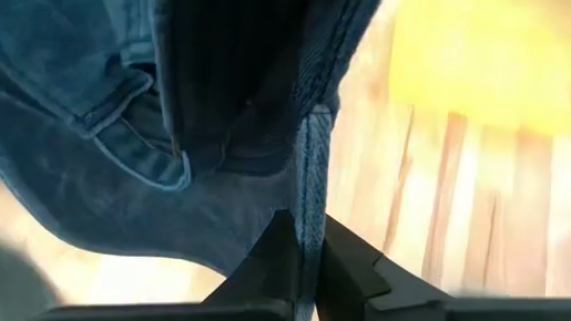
Please report the distance between the lens and the point at (108, 156). Answer: Relative to the camera, the point at (108, 156) sits at a depth of 15.1 cm.
camera to the point at (510, 193) distance pls Answer: In camera coordinates, the point at (510, 193) has a depth of 46.6 cm.
Let me know the depth of the point at (538, 261). Answer: The estimated depth of the point at (538, 261) from the camera is 44.0 cm.
what's the real distance the point at (510, 193) to the point at (57, 127) Answer: The point at (510, 193) and the point at (57, 127) sit about 49.9 cm from each other.
Find the distance between the point at (71, 223) and the camera. Answer: The picture puts the point at (71, 223) at a depth of 15.7 cm.
Who's farther from the camera here, the point at (538, 195) or the point at (57, 127)? Answer: Of the two, the point at (538, 195) and the point at (57, 127), the farther is the point at (538, 195).
What distance separates the point at (89, 210) from the camera? Answer: The z-distance from the camera to the point at (89, 210) is 15.8 cm.
